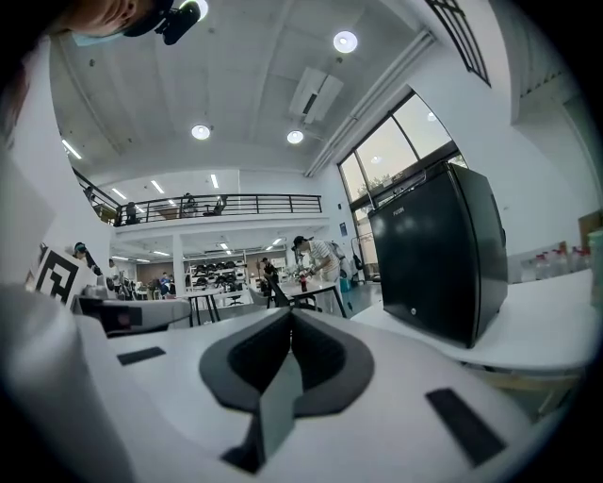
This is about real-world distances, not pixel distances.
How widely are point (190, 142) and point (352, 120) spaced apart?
5.88 metres

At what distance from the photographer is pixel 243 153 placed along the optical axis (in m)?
5.09

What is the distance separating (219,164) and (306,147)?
3771 mm

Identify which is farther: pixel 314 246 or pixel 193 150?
pixel 193 150

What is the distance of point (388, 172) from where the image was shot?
11.126 feet

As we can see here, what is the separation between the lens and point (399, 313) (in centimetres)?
46.6

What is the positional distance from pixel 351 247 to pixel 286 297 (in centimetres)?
382.7

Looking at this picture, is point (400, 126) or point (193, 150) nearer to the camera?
point (400, 126)

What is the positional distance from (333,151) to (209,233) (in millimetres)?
5202

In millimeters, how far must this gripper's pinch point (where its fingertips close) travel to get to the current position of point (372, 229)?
632

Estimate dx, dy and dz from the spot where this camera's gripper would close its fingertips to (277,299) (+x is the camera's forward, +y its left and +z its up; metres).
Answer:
(1.731, 0.210, -0.769)

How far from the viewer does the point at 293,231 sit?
571.1 centimetres

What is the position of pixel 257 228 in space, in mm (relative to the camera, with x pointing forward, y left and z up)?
(4625, 1185, 333)

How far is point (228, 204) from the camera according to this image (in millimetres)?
4709

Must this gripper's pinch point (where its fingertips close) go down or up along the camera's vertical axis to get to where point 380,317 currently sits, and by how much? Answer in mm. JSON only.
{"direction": "down", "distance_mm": 322}

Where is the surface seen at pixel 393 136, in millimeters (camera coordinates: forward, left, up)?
(2981, -2783, 2857)

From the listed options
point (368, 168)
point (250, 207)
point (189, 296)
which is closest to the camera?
point (189, 296)

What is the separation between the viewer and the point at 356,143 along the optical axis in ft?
13.72

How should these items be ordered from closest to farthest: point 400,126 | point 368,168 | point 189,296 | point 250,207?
1. point 189,296
2. point 400,126
3. point 368,168
4. point 250,207

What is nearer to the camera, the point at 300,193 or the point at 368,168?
the point at 368,168

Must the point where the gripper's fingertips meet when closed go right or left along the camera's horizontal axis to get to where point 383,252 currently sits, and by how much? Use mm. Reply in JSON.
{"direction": "right", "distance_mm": 391}

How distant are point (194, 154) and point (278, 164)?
340.6 cm

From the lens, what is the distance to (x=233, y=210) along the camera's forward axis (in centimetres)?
474.0

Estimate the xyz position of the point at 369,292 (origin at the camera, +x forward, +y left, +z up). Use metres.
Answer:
(3.400, -2.032, -1.441)

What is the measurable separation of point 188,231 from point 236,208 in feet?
5.78

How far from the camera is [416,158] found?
8.387 feet

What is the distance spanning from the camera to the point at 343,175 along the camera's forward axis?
16.662ft
